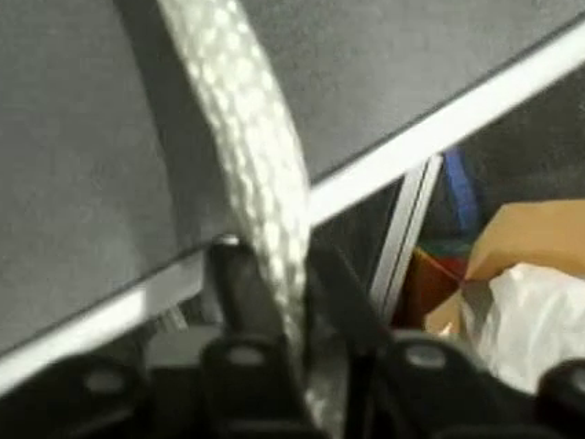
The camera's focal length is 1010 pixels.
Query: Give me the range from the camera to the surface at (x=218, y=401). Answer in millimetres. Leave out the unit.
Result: 119
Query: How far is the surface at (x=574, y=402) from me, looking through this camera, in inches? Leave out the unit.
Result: 5
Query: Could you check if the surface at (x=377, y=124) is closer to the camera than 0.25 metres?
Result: Yes.
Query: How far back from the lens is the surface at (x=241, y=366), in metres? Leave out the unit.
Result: 0.13
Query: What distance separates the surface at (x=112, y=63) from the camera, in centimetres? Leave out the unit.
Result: 20
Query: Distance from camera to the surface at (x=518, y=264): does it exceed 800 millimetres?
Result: Yes.
